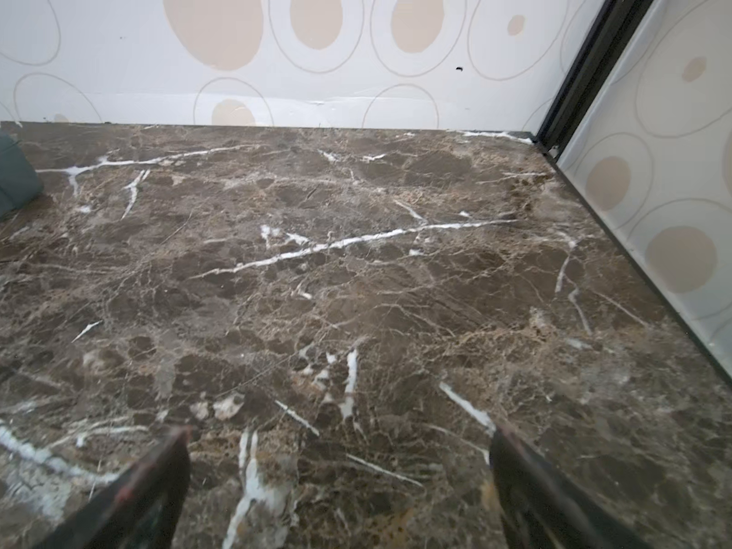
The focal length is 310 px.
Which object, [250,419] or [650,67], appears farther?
[650,67]

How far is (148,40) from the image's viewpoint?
32.8 cm

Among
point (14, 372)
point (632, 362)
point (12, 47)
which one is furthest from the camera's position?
point (12, 47)

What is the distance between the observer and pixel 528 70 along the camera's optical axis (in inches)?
15.58

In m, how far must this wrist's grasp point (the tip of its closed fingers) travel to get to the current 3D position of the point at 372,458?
0.077

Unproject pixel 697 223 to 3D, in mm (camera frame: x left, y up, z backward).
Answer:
(-291, 42, -300)

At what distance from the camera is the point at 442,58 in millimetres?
377

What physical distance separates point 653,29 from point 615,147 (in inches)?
4.15

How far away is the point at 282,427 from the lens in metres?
0.164

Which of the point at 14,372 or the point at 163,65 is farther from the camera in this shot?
the point at 163,65

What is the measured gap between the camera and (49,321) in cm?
18.3

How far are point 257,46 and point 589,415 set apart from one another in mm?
440

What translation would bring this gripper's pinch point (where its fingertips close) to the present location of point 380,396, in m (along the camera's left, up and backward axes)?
(-0.016, -0.016, -0.086)

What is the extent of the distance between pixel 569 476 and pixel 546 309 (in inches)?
3.96

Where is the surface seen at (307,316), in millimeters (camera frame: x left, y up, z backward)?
(41, -27, -208)

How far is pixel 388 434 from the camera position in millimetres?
169

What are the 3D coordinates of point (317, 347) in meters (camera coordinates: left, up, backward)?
(0.032, -0.044, -0.195)

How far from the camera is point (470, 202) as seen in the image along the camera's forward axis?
0.997 ft

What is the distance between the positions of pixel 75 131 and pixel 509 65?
520 millimetres

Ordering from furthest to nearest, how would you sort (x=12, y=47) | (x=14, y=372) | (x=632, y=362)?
1. (x=12, y=47)
2. (x=632, y=362)
3. (x=14, y=372)

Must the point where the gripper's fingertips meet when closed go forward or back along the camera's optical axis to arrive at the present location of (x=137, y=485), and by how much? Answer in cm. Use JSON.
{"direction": "back", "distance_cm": 2.7}

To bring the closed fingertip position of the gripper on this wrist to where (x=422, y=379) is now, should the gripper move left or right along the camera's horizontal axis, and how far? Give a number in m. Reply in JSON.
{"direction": "right", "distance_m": 0.042}

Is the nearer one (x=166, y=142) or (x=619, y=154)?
(x=166, y=142)

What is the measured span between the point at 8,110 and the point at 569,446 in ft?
2.169

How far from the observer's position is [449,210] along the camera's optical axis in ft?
0.966

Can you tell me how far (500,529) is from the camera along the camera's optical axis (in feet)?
0.492

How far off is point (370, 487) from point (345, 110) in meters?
0.393
